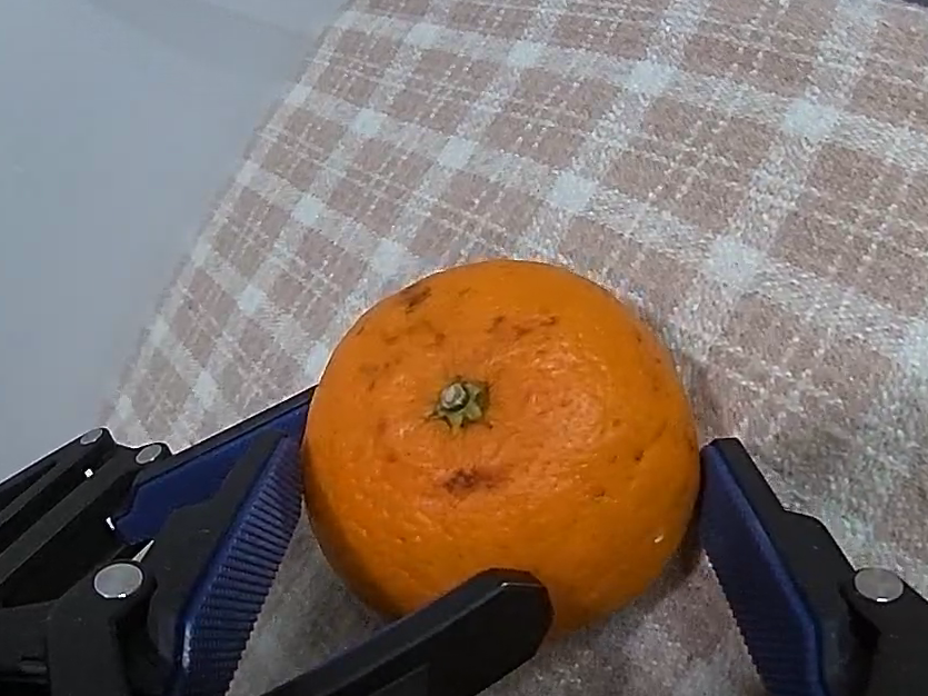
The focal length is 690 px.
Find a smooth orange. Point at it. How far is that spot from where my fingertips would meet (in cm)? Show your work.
Where the fingertips would meet: at (496, 457), depth ≈ 12.9 cm
Smooth orange: at (500, 417), depth ≈ 10.2 cm
Ahead = object depth - fingertip depth = 10.2 - 12.9 = -2.7 cm
Right of the fingertips ≈ 0.0 cm
Down from the fingertips ≈ -1.4 cm
Total distance = sqrt(ahead^2 + right^2 + down^2) = sqrt((-2.7)^2 + 0.0^2 + (-1.4)^2) = 3.0 cm
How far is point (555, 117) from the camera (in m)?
0.19
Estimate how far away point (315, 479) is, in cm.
11.2
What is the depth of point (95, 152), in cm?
24.8
